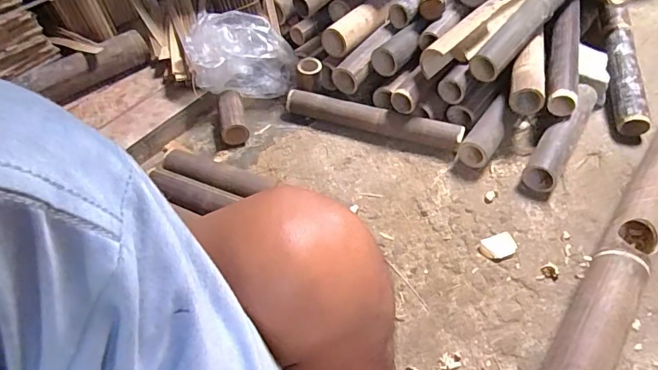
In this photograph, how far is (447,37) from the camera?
923mm

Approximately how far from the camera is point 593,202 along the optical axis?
868mm

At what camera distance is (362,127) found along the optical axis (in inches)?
39.37

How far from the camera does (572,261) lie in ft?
2.582

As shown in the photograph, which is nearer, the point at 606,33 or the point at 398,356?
the point at 398,356

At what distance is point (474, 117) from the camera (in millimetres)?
964

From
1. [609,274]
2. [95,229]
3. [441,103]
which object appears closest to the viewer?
[95,229]

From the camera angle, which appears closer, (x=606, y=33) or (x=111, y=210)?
(x=111, y=210)

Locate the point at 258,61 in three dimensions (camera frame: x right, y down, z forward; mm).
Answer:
(-161, -284, 1050)

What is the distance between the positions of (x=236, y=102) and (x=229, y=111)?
0.030m

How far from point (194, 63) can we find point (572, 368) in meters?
0.860

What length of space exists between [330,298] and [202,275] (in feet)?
0.272

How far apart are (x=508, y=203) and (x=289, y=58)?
1.846 feet

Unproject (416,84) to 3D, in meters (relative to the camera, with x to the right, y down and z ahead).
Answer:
(0.183, -0.210, 0.949)

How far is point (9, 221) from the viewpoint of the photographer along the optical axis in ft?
0.423

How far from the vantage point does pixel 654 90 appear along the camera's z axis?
1062mm

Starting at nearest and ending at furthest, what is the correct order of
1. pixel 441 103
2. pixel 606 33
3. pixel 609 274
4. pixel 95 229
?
pixel 95 229 < pixel 609 274 < pixel 441 103 < pixel 606 33

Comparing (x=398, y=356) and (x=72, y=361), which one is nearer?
(x=72, y=361)

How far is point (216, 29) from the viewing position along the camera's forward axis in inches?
38.63

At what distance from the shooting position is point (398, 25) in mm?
1083

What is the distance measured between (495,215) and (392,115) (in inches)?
11.68

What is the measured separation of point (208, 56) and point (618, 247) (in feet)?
2.766

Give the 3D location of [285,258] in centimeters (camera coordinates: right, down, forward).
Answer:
(-2.5, 4.3, 26.9)
